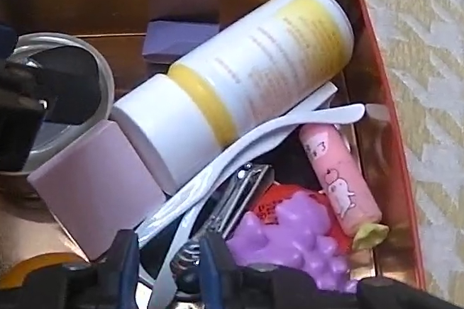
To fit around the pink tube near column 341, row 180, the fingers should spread 17 millimeters.
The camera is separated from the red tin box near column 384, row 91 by 184 millimeters.
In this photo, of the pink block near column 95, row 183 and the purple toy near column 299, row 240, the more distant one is the pink block.
